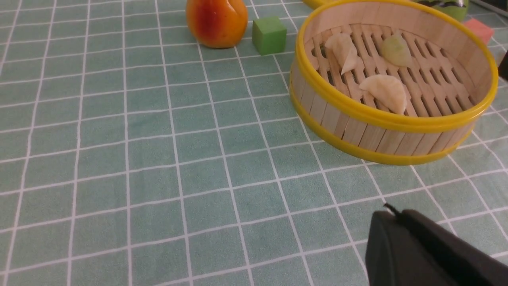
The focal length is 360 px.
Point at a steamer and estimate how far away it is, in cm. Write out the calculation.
Pixel: (393, 131)
Edge pixels: (292, 63), (493, 100)
Size in pixels = sqrt((493 - 292)^2 + (100 - 63)^2) = 204 px
Real size: about 20.5 cm
Depth = focal length * real size / size in pixels = 360 * 20.5 / 204 = 36.2 cm
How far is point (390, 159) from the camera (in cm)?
36.8
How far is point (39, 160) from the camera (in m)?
0.358
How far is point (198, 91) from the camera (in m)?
0.432
